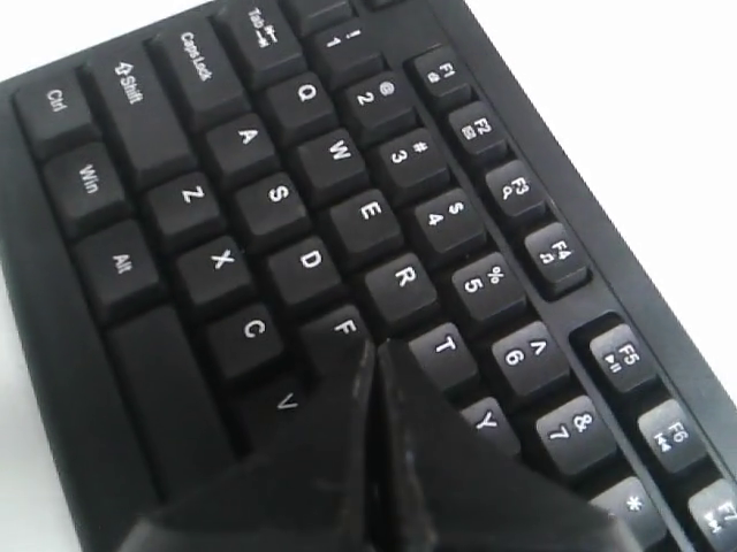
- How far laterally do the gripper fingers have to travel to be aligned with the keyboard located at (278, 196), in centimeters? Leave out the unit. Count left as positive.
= 2
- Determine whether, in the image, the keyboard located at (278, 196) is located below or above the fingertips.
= above
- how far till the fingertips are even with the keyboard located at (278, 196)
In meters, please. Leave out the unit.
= 0.04
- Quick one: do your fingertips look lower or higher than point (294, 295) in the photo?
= lower
